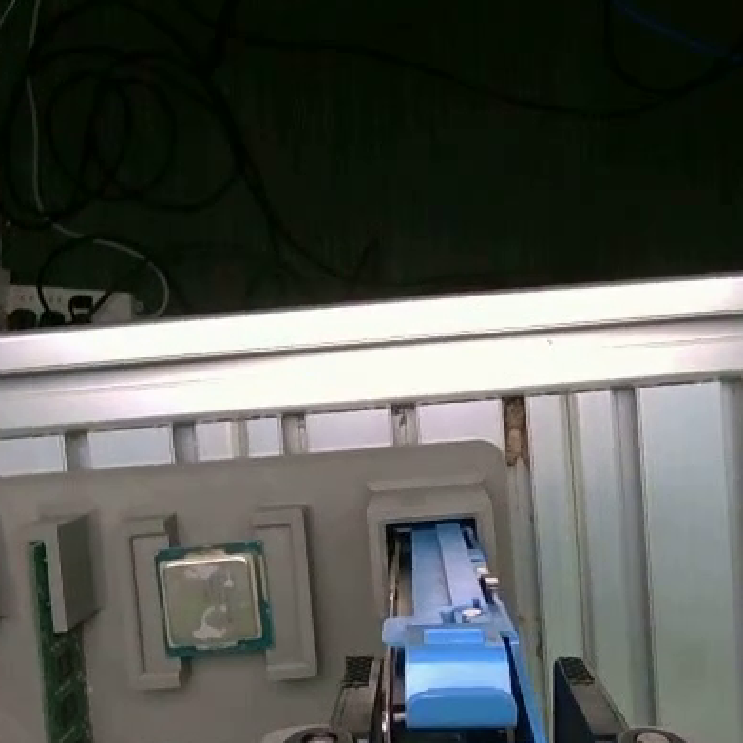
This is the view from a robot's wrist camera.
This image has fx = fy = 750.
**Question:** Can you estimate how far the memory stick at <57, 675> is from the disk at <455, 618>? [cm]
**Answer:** about 17.2cm

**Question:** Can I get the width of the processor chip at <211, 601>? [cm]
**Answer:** about 3.6cm

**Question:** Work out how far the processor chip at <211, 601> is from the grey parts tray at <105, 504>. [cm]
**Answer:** about 5.2cm

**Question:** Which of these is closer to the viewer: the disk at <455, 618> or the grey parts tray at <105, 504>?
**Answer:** the disk

